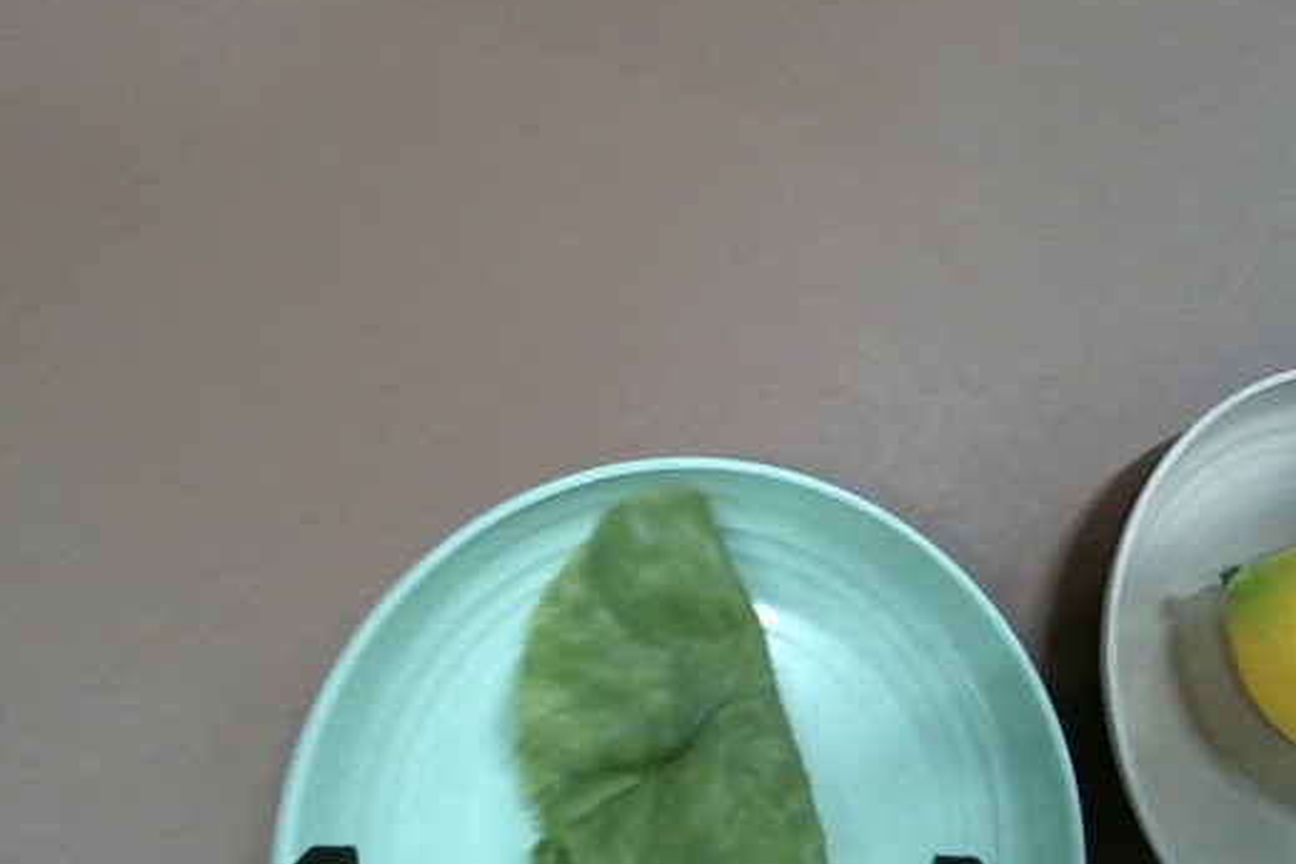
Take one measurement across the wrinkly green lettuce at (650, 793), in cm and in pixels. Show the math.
Actual size ≈ 6.8 cm
Edges: (540, 827), (796, 749)
Size in pixels = sqrt((796 - 540)^2 + (827 - 749)^2) = 268 px
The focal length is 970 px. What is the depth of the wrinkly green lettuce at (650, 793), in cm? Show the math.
Distance from the camera = focal length * actual size / size in pixels = 970 * 6.8 / 268 = 24.6 cm
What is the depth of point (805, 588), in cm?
27.2
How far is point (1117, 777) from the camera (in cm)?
28.2
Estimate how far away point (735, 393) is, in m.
0.29
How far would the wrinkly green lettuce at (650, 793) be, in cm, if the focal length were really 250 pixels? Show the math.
Distance from the camera = focal length * actual size / size in pixels = 250 * 6.8 / 268 = 6.3 cm
